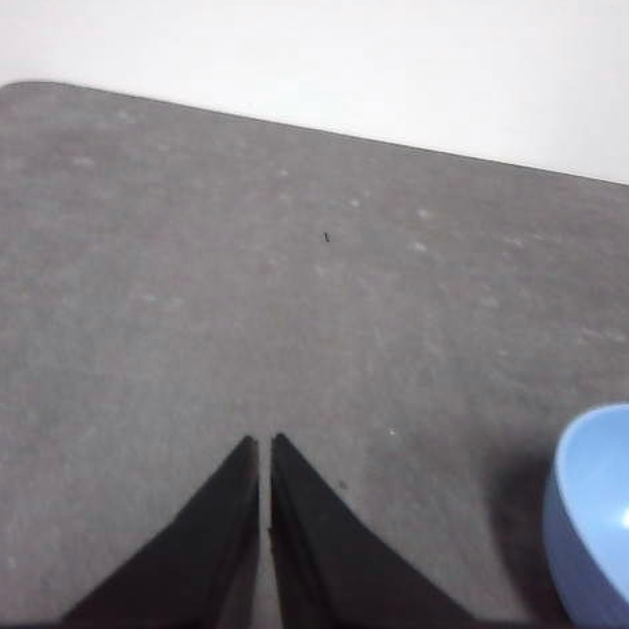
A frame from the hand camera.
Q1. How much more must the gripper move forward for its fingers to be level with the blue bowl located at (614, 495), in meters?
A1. about 0.118 m

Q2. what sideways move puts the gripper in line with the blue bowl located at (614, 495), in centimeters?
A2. right: 15.2 cm

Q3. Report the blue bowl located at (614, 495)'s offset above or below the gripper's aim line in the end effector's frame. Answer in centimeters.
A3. down: 10.1 cm

